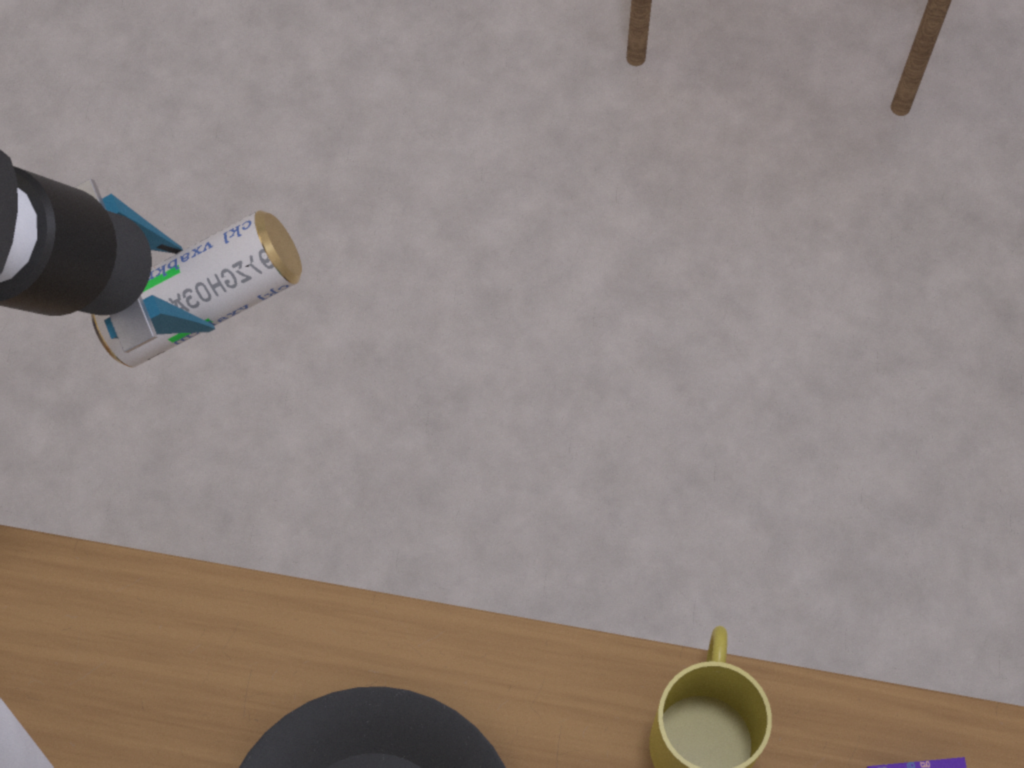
Where along the depth axis is the can @ 216,280, counting from the camera?
1. 0.77m
2. 1.11m
2.

Which of these is closer to the viewer: point 678,763 or point 1013,333?
1. point 1013,333
2. point 678,763
2.

Is it more than 0.8m from the camera to the mug @ 711,715?
1. No
2. Yes
2.

Any idea how far point 101,337 is from the can @ 216,280?
1. 0.09m
2. 0.06m
1.

Work out how far point 1020,11 is from the camera's viewpoint.
1. 4.23m
2. 2.50m
2.

Give me the depth of point 101,337.
1. 4.74m
2. 2.31m
3. 1.12m
4. 9.72m
3.

